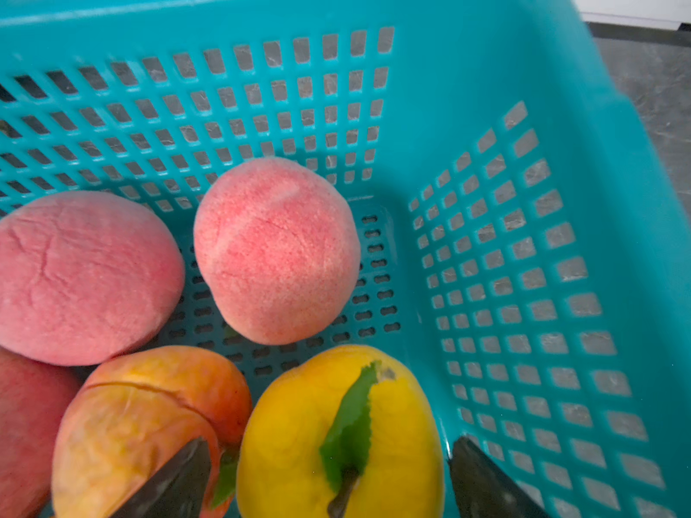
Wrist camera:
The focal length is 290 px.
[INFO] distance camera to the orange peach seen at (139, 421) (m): 0.094
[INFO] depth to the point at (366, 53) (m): 0.112
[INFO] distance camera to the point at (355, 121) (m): 0.138
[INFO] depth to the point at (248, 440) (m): 0.089
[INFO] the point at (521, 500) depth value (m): 0.066
